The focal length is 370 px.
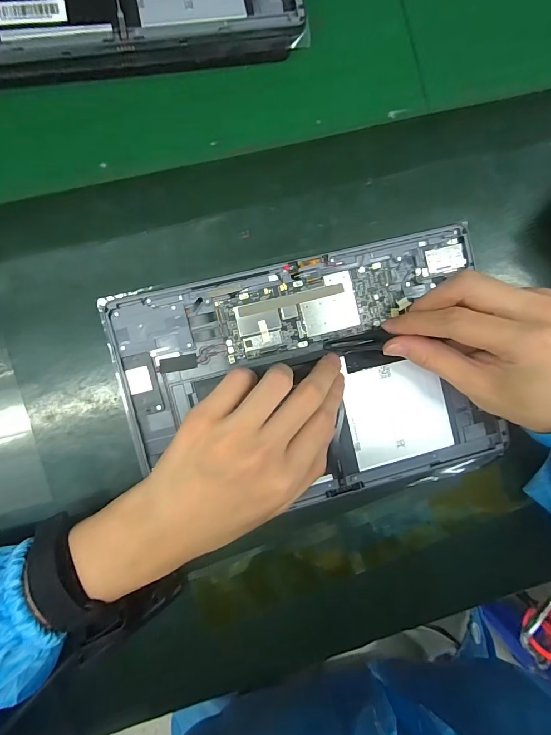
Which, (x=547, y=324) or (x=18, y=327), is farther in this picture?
(x=18, y=327)

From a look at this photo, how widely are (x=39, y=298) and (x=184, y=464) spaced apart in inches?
6.48

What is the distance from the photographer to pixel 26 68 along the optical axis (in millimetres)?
256

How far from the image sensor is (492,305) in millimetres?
214

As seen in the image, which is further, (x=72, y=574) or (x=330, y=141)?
(x=330, y=141)

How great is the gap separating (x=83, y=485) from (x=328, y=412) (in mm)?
185

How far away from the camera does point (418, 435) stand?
270 mm

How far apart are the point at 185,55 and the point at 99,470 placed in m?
0.306

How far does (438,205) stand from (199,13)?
21.9 centimetres

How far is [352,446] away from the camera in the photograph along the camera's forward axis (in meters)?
0.264

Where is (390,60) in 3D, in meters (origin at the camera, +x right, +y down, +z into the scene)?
(0.094, -0.250, 0.304)

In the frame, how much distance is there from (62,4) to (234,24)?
11.5 cm

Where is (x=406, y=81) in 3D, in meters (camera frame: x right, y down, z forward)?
(0.105, -0.231, 0.301)

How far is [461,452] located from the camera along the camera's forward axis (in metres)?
0.276

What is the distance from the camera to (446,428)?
271 mm

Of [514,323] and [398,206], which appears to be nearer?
[514,323]

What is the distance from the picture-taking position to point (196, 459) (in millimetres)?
206

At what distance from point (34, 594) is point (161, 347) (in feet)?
0.515

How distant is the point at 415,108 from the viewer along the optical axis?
301mm

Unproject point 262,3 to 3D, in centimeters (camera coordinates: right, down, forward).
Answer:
(-0.9, -25.9, 26.6)

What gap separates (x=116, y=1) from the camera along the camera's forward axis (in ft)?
0.822
